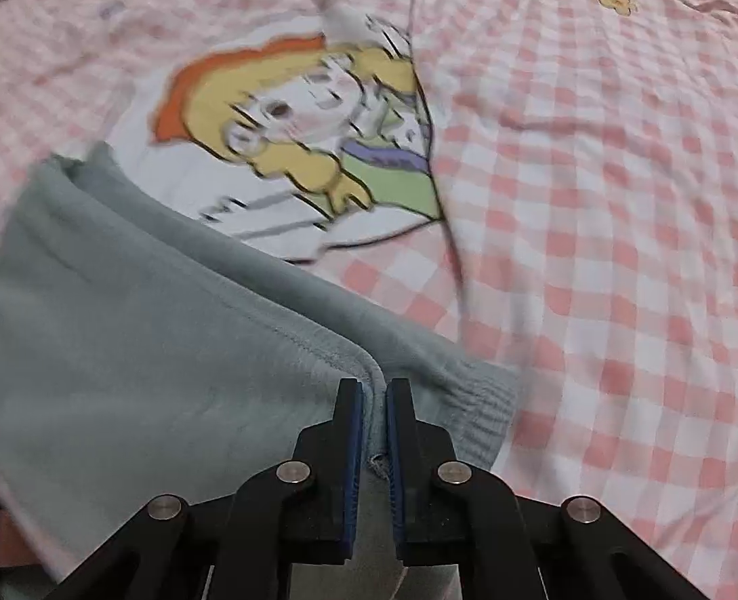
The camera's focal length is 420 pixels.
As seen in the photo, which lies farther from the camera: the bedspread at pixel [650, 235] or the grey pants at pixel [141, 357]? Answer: The bedspread is further.
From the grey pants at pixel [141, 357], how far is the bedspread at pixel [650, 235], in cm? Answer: It comes to 27.6 cm.
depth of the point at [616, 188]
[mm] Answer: 224 mm, roughly.
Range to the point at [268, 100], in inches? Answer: Somewhere near 10.7 in.
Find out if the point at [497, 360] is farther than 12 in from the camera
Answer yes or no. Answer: no
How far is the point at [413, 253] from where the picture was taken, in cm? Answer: The point at [413, 253] sits about 21.7 cm away.
